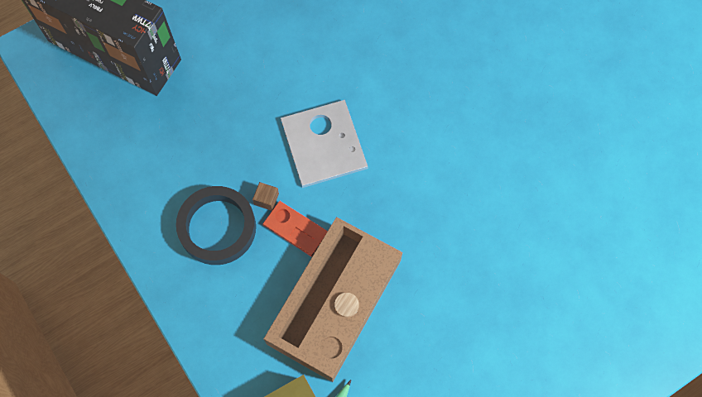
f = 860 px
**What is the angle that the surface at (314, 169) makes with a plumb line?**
90°

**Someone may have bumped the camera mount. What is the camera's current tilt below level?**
71°

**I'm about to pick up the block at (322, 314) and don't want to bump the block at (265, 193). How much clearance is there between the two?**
3 inches

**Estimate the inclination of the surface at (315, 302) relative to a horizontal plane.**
0°

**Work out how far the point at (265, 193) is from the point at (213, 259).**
4 inches

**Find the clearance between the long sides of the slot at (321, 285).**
1 inch

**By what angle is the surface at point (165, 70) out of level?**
90°

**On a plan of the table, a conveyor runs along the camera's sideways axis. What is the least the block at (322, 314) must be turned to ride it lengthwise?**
61°

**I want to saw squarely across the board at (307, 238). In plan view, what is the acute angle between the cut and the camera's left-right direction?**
58°

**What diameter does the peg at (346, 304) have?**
1 inch

